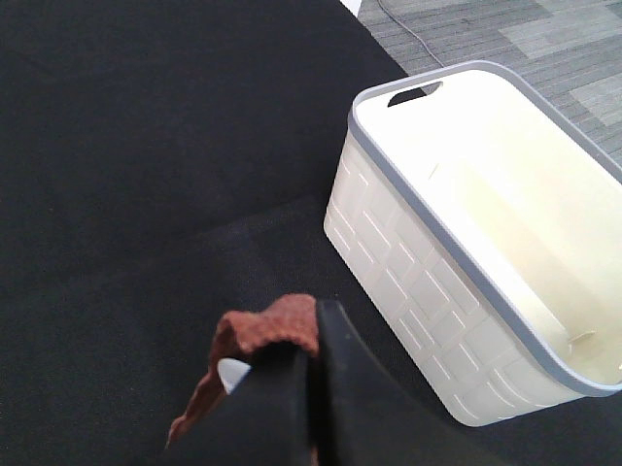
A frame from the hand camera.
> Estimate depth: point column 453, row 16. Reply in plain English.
Approximately 2.603 m.
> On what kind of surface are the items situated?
A black, cloth-like surface
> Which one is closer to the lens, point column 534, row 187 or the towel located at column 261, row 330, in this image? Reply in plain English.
The towel located at column 261, row 330, by the look of it.
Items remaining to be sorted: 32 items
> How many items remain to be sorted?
32 items
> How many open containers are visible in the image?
One
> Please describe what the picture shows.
A white basket with a grey rim and a woven-pattern side rests on a black surface, while a crumpled reddish-brown item with a small white patch appears beside a blurred dark gripper in the foreground.
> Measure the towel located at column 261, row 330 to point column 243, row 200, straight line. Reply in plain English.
Straight line: 0.575 m.
